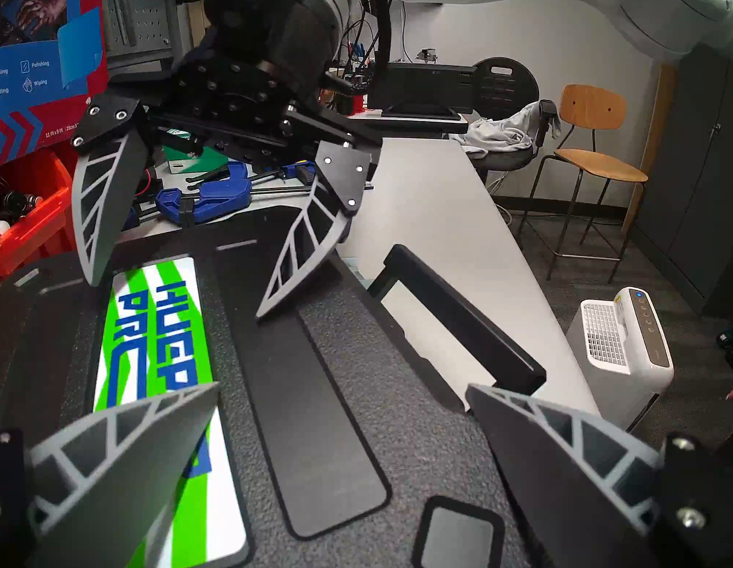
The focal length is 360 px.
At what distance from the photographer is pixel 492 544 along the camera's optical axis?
0.077 m

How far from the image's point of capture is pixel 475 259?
407 millimetres

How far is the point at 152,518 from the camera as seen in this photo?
0.226 feet

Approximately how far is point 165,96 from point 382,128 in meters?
0.920

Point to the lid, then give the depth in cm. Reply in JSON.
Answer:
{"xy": [335, 440], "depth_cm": 10.1}

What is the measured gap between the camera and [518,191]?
8.510ft

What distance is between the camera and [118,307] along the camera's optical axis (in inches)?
5.90

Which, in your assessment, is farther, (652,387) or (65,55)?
(652,387)

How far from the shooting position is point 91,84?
28.5cm

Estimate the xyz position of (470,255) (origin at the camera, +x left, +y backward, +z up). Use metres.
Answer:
(-0.122, -0.415, 0.033)

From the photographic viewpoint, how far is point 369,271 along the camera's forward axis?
0.379 metres

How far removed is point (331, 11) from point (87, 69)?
26.4cm

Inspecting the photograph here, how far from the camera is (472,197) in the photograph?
562 millimetres

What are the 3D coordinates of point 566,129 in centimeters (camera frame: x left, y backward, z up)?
(-129.6, -220.1, 100.0)

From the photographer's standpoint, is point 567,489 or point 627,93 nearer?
point 567,489

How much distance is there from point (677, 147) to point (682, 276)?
0.814m

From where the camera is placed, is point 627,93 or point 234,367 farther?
point 627,93

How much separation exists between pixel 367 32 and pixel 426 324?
7.424 feet
